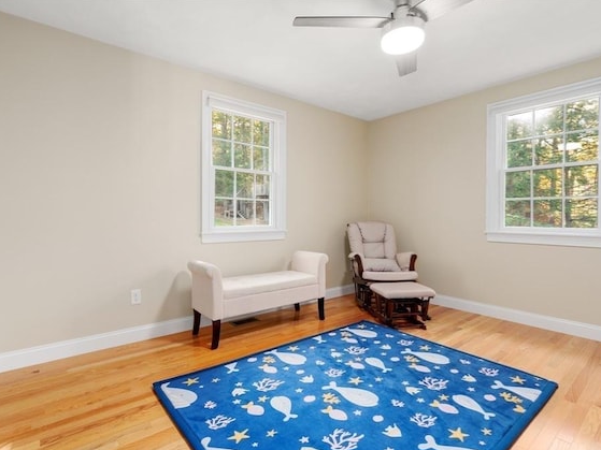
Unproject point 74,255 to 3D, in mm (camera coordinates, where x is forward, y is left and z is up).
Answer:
(2466, 1828, -243)

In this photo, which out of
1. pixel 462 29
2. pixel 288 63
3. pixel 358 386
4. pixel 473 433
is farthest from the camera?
pixel 288 63

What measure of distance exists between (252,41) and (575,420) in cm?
336

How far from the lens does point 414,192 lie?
4.38 metres

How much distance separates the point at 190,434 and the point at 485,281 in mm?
3474

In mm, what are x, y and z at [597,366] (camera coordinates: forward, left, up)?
(2427, -2212, -1060)

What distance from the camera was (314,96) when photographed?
3.87 metres

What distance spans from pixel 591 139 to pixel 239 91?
3.54m

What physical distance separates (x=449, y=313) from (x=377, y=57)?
290cm

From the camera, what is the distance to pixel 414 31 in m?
2.00

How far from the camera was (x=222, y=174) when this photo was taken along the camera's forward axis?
3.39 m

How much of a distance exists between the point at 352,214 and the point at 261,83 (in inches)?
88.1

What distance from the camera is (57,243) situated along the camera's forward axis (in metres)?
2.39

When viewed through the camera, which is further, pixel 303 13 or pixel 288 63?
pixel 288 63

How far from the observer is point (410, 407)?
1.84 metres

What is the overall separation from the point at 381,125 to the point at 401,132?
39 cm

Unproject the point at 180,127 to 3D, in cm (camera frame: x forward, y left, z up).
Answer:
(303, 118, 96)

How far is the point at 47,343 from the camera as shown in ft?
7.70

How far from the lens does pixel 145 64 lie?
2.81 m

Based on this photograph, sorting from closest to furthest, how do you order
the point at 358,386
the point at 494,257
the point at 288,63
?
the point at 358,386 → the point at 288,63 → the point at 494,257

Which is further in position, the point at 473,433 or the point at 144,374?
the point at 144,374

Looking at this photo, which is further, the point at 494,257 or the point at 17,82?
the point at 494,257

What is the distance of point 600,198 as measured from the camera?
9.89 feet
